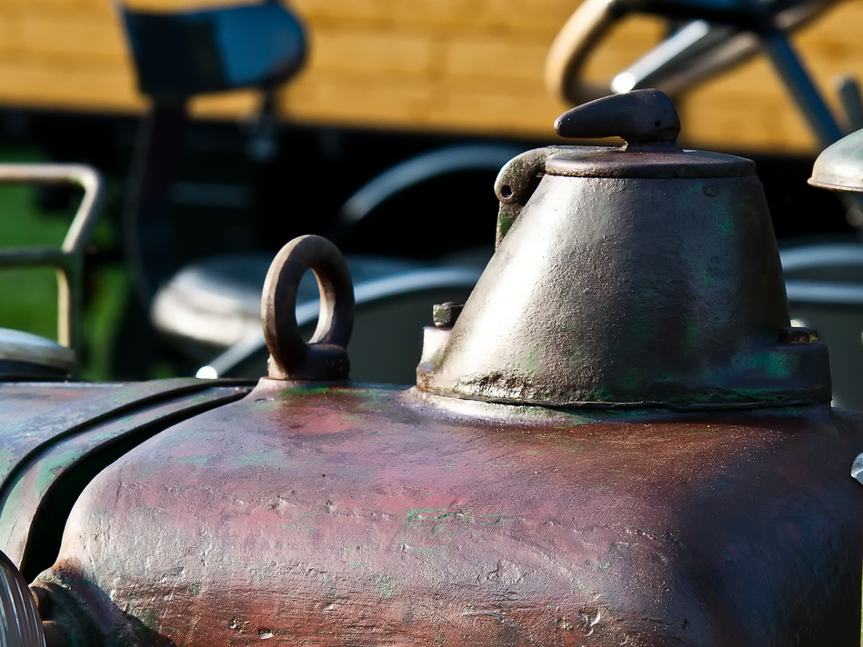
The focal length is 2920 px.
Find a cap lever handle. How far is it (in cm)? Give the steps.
Pixel: (626, 120)
Edge pixels: (555, 120), (677, 120)
Size in the image = 677 − 555 = 122 px
Actual size ≈ 6.3 cm
Distance = focal length × actual size ÷ size in the image = 2920 × 6.3 ÷ 122 = 150.8 cm
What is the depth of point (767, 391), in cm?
147.3
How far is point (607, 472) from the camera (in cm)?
138.0
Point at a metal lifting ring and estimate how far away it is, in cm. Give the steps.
Pixel: (328, 313)
Edge pixels: (308, 380), (309, 235)
Size in the image = √((309 − 308)² + (380 − 235)²) = 145 px
Actual size ≈ 7.9 cm
Distance = focal length × actual size ÷ size in the image = 2920 × 7.9 ÷ 145 = 159.1 cm
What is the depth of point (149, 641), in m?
1.409
